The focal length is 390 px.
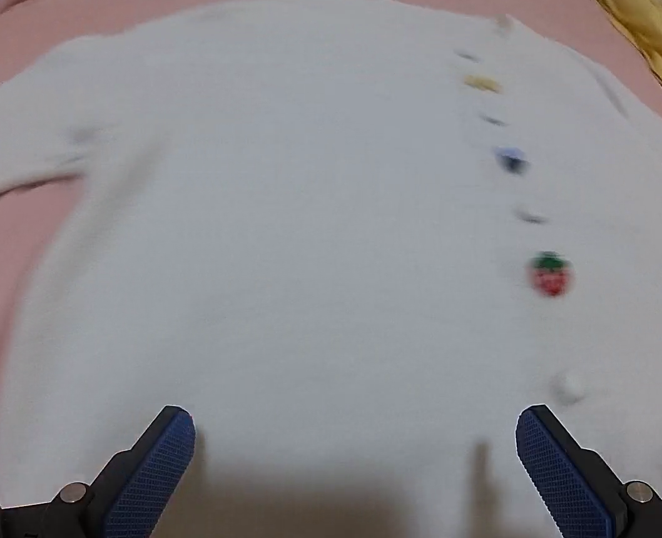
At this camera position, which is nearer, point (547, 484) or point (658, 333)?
point (547, 484)

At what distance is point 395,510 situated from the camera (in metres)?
0.12

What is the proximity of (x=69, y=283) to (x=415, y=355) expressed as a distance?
152 mm

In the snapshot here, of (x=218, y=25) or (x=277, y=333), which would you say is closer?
(x=277, y=333)

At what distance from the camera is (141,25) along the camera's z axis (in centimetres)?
26.1

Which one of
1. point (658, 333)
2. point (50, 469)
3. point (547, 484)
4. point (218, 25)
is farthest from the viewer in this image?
point (218, 25)

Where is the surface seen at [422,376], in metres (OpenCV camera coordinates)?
(0.035, 0.041, 0.143)

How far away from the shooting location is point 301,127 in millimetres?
206

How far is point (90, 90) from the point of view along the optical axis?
0.688ft

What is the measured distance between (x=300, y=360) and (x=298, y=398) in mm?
14

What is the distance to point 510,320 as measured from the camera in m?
0.16

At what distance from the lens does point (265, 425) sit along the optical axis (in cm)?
13.1

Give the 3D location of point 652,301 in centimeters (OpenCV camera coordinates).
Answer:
(19.0, 1.5, 17.0)

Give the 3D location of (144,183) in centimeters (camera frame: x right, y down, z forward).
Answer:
(-9.4, -4.4, 17.7)

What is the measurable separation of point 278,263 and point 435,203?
84mm

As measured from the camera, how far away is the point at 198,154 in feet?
0.62

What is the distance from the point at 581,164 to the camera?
217 millimetres

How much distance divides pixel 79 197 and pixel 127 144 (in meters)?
0.04

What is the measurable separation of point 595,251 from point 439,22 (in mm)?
264

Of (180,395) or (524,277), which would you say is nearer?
(180,395)

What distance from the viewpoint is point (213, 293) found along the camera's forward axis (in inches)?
6.01

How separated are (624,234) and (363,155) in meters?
0.17

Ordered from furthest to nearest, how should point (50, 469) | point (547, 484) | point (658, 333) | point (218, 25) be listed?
point (218, 25) → point (658, 333) → point (50, 469) → point (547, 484)
